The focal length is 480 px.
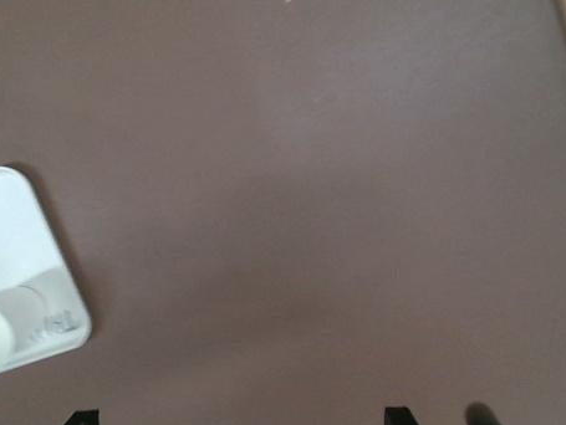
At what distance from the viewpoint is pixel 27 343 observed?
21.75 inches

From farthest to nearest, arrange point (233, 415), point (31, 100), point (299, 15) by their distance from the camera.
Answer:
point (233, 415) > point (31, 100) > point (299, 15)

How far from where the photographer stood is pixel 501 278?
19.79 inches

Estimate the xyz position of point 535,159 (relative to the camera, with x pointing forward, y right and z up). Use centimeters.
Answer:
(48.3, 25.0, 5.2)

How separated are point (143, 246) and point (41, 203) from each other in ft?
0.409

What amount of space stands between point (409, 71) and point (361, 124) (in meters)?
0.068

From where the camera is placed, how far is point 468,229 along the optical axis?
49.8 cm

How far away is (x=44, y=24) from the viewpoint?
0.502 meters

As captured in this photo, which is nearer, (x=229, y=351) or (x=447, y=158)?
(x=447, y=158)

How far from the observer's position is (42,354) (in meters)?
0.548

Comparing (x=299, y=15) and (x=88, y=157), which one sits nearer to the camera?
(x=299, y=15)

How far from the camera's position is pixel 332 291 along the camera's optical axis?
52.0cm

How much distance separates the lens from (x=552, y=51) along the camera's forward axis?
46.7 centimetres

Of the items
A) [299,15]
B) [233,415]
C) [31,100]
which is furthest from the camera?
[233,415]

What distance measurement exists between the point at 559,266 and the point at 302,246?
0.870 ft

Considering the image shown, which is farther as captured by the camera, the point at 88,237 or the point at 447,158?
the point at 88,237

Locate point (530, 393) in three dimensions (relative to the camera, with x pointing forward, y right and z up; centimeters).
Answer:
(51.9, 27.2, -19.9)

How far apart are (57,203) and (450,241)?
42.7 cm

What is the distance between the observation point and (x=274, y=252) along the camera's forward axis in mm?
518

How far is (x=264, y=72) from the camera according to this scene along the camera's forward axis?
49.1 cm

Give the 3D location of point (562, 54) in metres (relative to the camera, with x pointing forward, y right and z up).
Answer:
(0.467, 0.265, 0.150)

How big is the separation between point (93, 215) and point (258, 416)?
0.977ft

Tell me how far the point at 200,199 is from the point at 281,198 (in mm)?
87
